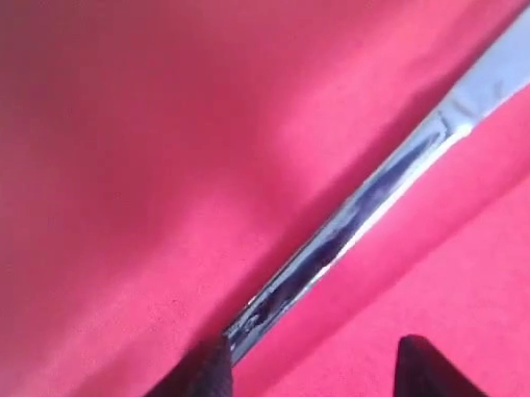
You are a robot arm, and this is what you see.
(1) Is the knife at (376, 199) still farther away than 2 centimetres along the line the tool tip is pointing? True or false?
Solution: true
(2) Calculate the tool-frame translation, excluding approach, that aligns the gripper with the knife at (376, 199). Measure in cm. Count right and up as positive.
Solution: (+1.7, +3.2)
